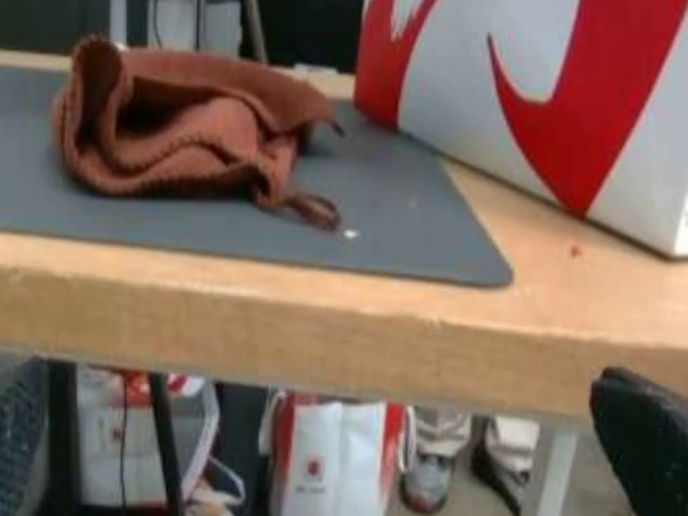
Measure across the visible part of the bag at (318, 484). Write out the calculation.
Actual size: about 24.4 cm
Edges: (271, 483), (391, 486)
Size in the image = sqrt((391 - 271)^2 + (486 - 483)^2) = 120 px
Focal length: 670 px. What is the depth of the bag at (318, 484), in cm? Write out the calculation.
Depth = focal length * actual size / size in the image = 670 * 24.4 / 120 = 136.2 cm
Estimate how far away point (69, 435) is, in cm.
124.3
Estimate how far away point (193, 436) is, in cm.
134.5
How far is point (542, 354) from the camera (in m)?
0.247
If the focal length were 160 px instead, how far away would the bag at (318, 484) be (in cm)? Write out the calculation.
Depth = focal length * actual size / size in the image = 160 * 24.4 / 120 = 32.5 cm
